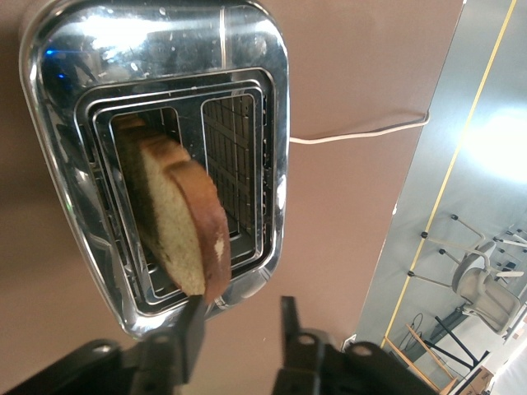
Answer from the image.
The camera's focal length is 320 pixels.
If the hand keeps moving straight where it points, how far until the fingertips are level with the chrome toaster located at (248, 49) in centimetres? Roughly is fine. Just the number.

4

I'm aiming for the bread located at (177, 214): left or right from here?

left

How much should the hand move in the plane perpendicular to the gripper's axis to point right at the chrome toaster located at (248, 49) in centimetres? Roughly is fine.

0 to the right, 14 up

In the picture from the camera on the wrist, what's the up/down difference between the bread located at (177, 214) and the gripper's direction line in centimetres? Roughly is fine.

5 up

